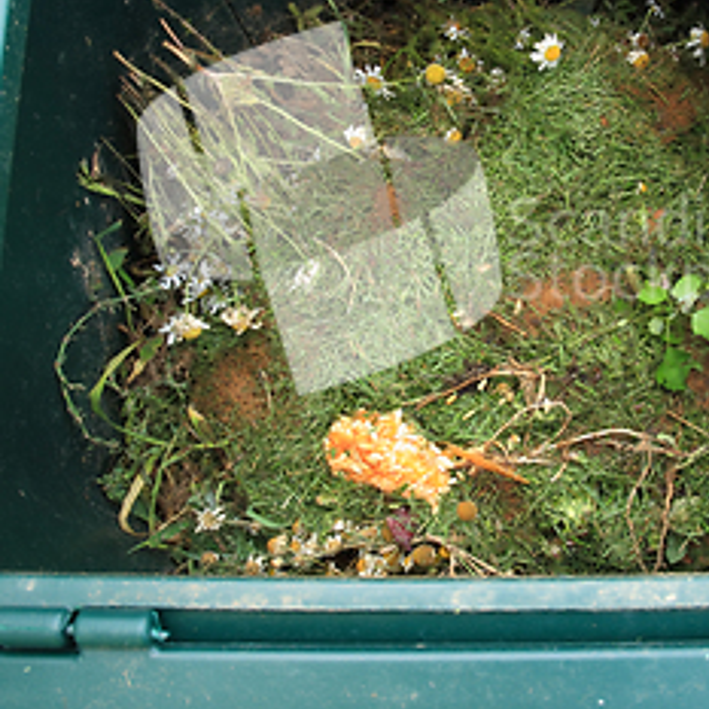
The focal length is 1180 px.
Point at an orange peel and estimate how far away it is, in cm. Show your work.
Position in the image: (387, 454)
Endpoints: (330, 430), (451, 482)
Size in the image = √((451 − 330)² + (482 − 430)²) = 132 px
True size ≈ 9.3 cm
Depth = focal length × true size / size in the image = 1180 × 9.3 / 132 = 83.1 cm
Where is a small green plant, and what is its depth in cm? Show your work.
Position in the image: (680, 324)
Endpoints: (683, 275), (686, 384)
Size in the image = √((686 − 683)² + (384 − 275)²) = 109 px
True size ≈ 8.2 cm
Depth = focal length × true size / size in the image = 1180 × 8.2 / 109 = 88.8 cm
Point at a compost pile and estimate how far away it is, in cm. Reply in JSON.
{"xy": [491, 296], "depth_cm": 89.8}
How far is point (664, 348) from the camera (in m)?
0.88
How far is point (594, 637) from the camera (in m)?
0.60
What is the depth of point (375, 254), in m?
0.90
